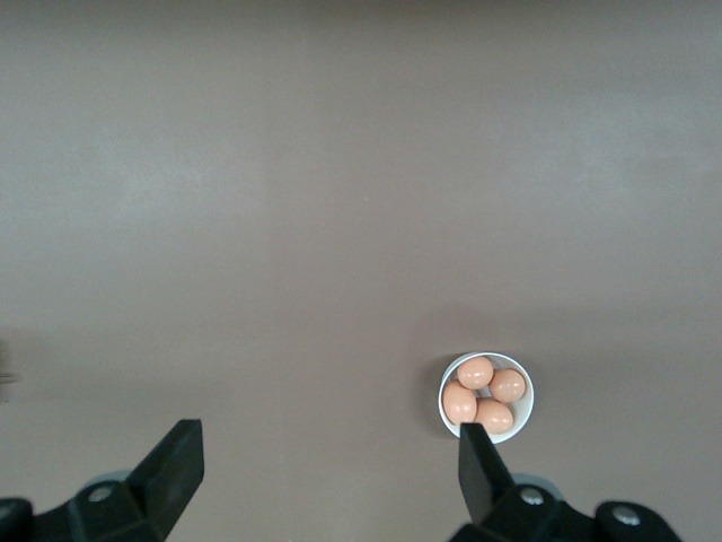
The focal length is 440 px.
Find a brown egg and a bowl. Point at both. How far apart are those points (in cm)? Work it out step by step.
Brown egg: pixel (494, 417), depth: about 52.0 cm
Bowl: pixel (522, 407), depth: about 54.9 cm
Difference across the image: about 4.4 cm
Depth difference = 54.9 - 52.0 = 2.9 cm
Straight-line distance = sqrt(difference across the image^2 + depth difference^2) = sqrt(4.4^2 + 2.9^2) = 5.3 cm
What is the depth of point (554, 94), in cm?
54.3
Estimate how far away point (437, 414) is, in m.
0.586
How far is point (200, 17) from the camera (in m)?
0.530
